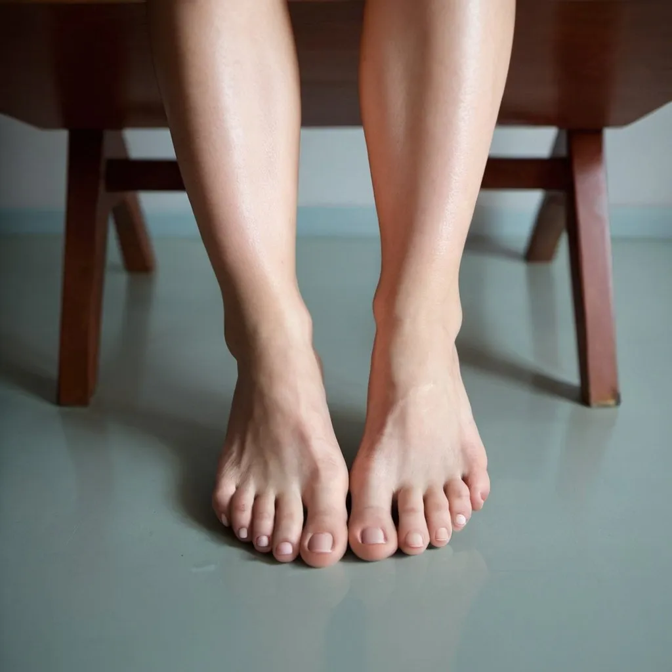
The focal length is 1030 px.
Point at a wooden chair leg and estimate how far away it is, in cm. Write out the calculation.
Location: (591, 270)
Edge pixels: (583, 132), (599, 404)
Span in the image = √((599 − 583)² + (404 − 132)²) = 272 px
Real span ≈ 27.0 cm
Depth = focal length × real span / span in the image = 1030 × 27.0 / 272 = 102.2 cm
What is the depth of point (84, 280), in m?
1.041
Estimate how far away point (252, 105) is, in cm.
79.5
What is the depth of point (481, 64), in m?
0.788
